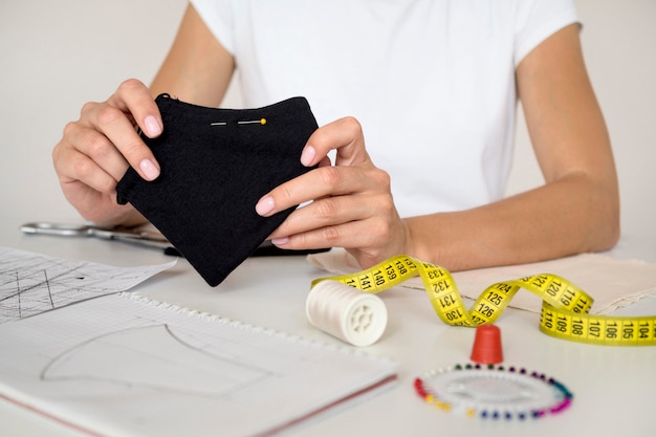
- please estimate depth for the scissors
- 99.3 cm
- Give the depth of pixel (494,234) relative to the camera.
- 86.9 cm
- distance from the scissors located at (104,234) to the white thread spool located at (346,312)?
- 39.8 cm
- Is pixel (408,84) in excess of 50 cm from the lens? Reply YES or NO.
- YES
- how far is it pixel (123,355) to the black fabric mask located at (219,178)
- 16.6 cm
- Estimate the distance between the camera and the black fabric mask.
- 75.4 cm
